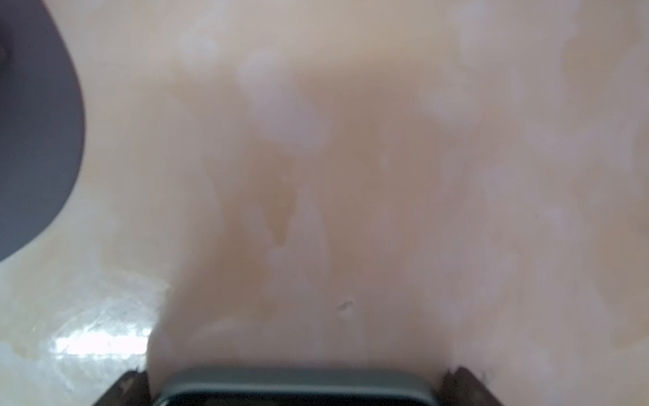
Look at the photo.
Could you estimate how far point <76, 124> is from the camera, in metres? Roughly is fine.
0.09m
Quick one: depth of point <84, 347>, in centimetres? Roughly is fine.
10cm
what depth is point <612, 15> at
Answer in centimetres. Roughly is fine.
9cm
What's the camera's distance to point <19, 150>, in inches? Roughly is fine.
3in
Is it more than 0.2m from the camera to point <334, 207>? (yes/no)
no
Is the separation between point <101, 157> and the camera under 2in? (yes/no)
no
